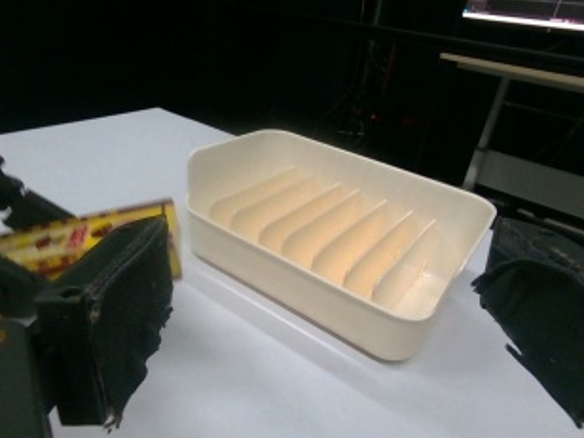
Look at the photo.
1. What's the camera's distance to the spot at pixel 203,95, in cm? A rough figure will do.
Depth: 167 cm.
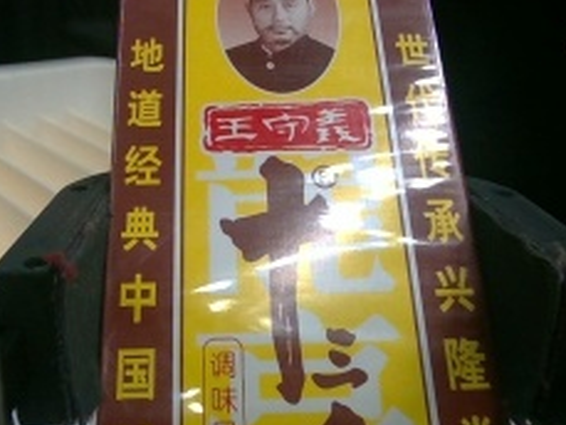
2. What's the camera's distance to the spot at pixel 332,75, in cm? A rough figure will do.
Depth: 9 cm.
